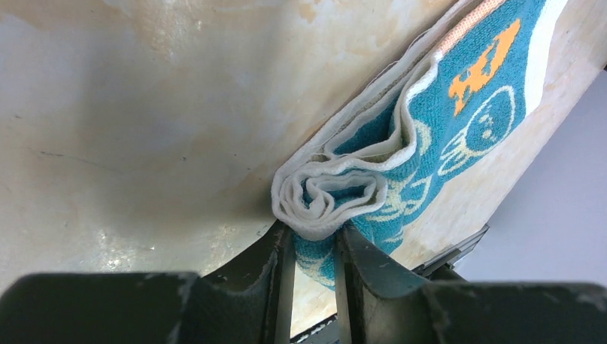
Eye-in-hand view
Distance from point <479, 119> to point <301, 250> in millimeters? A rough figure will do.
143 millimetres.

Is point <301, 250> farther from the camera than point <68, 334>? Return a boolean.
True

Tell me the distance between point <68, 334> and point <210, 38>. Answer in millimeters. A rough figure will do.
71 millimetres.

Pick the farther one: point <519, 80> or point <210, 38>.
Point <519, 80>.

